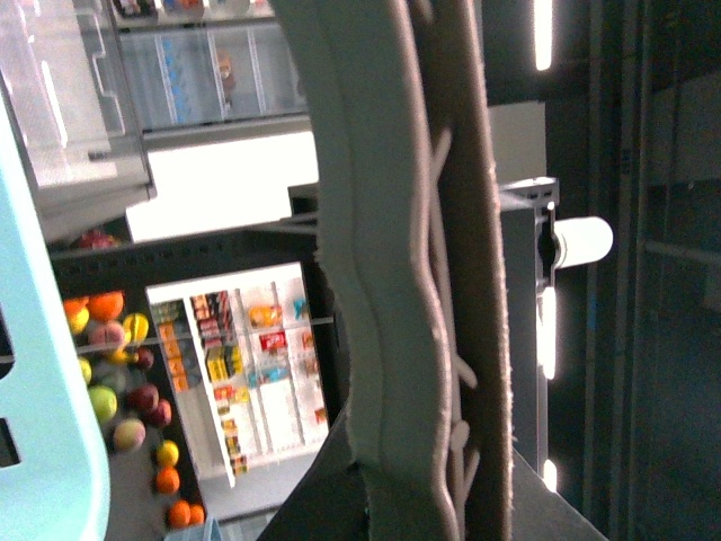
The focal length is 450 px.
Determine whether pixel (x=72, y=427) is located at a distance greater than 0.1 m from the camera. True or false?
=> True
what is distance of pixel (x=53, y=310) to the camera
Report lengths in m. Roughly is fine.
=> 0.20 m
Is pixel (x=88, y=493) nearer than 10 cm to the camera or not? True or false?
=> False
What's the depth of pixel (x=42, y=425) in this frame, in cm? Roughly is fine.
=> 20 cm
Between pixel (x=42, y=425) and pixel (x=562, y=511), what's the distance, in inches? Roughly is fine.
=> 9 in
